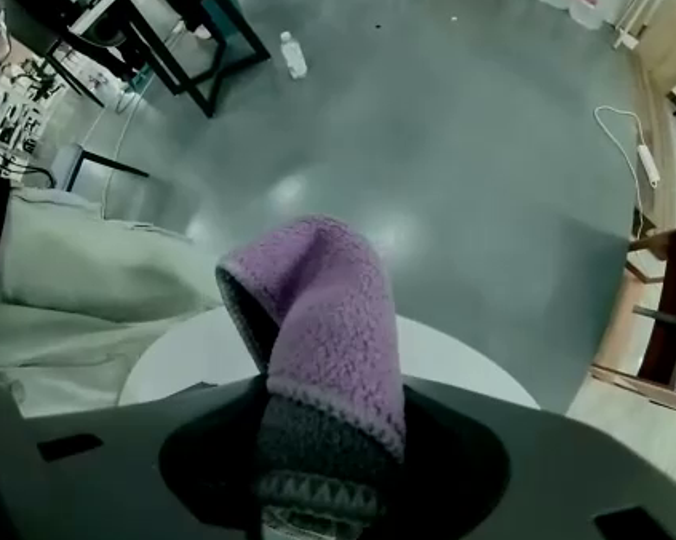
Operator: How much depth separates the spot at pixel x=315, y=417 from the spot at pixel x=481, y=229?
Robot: 0.73 metres.
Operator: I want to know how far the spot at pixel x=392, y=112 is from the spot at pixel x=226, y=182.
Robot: 0.79 metres.
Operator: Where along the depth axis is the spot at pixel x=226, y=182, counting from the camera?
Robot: 0.97 metres.
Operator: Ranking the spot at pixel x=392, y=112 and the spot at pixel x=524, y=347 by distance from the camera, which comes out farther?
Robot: The spot at pixel x=392, y=112.
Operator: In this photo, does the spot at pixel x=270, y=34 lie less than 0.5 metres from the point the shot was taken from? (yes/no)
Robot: No.
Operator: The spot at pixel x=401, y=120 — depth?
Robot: 0.89 metres.
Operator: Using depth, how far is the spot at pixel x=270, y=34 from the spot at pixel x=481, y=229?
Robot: 1.64 metres.
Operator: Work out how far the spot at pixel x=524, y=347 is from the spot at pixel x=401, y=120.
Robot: 1.00 metres.
